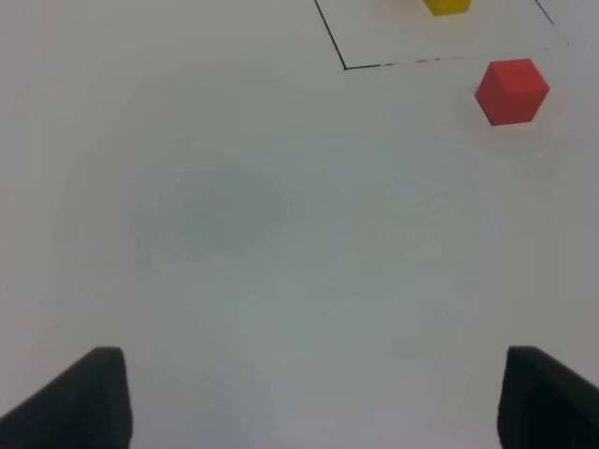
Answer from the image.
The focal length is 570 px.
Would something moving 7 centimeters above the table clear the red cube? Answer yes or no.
Yes.
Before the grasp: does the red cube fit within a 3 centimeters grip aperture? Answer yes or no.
No.
